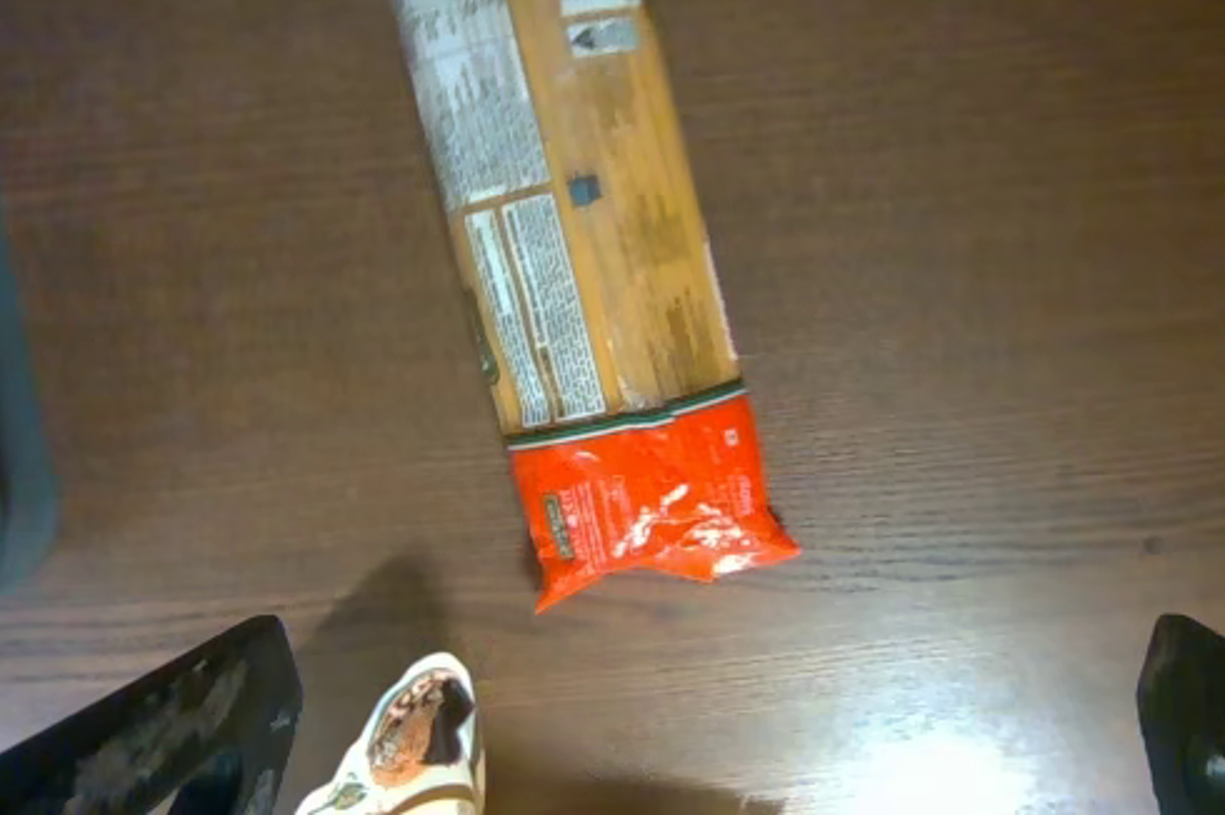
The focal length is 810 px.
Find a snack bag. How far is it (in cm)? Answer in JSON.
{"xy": [538, 73], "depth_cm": 26.4}
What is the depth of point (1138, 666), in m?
0.328
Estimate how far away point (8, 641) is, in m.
0.296
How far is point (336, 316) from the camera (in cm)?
29.6
